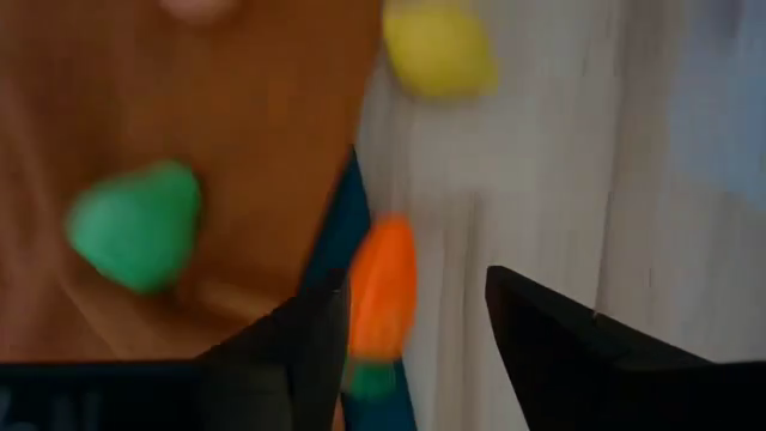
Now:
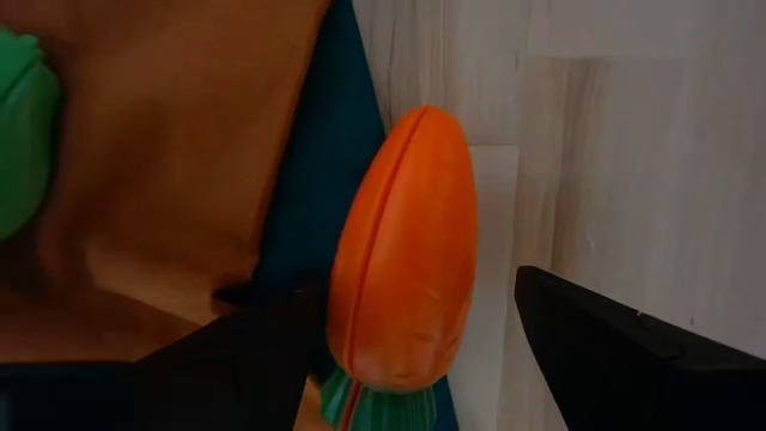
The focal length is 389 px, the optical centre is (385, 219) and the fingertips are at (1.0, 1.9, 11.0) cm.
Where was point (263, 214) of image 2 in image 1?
[307, 267]
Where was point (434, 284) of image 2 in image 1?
[395, 306]
